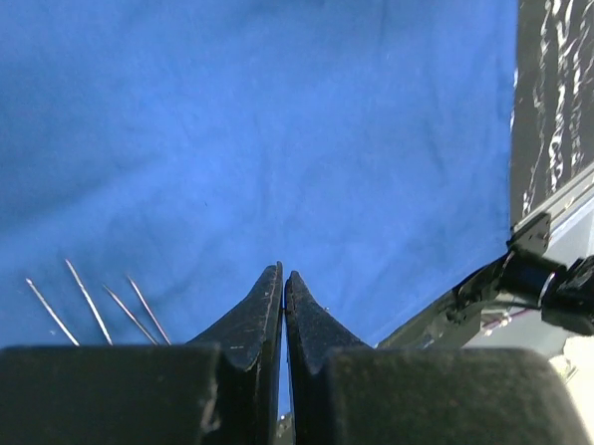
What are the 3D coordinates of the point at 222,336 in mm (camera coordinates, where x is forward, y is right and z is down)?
(78, -15, 23)

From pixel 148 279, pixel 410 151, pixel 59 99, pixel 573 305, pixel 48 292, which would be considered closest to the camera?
pixel 59 99

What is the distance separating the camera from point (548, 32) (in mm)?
413

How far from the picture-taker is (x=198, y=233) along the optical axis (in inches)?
9.82

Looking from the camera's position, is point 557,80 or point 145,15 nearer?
point 145,15

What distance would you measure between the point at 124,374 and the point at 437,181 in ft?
1.22

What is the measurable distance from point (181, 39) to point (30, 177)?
0.11m

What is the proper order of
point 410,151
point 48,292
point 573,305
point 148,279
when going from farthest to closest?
point 573,305 > point 410,151 > point 148,279 > point 48,292

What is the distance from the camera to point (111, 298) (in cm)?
22.9

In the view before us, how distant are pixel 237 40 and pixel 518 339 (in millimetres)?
652

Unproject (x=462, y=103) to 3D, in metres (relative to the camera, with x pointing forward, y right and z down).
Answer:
(0.355, 0.150, -0.108)

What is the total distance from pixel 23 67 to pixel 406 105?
258 millimetres

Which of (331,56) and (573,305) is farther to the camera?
(573,305)

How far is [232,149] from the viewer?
245 mm

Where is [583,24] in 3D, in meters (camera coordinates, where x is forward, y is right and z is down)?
(0.446, 0.324, -0.224)

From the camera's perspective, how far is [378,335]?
1.309ft

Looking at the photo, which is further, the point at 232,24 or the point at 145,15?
the point at 232,24

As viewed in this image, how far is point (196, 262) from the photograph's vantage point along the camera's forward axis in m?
0.26

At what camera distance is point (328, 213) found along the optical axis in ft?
1.01

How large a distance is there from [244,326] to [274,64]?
0.20 metres

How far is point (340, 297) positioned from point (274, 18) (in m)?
0.22

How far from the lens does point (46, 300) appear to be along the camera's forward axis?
20.9 cm

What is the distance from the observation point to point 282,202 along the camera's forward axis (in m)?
0.28
